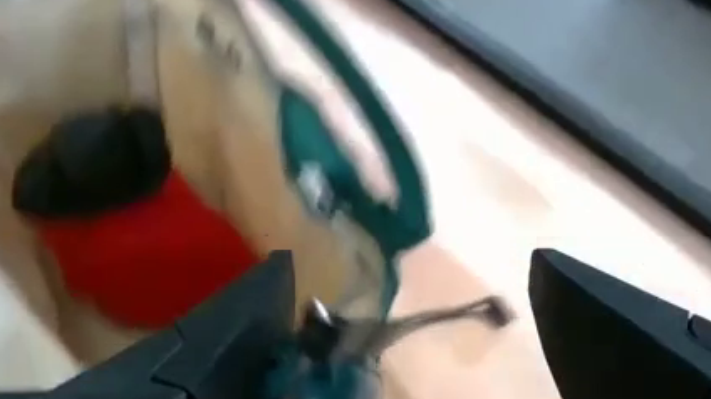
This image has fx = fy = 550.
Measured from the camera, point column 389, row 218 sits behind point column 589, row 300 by 12.4cm.
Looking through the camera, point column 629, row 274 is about 32.2cm away.
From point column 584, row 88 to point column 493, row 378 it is 182.0cm.
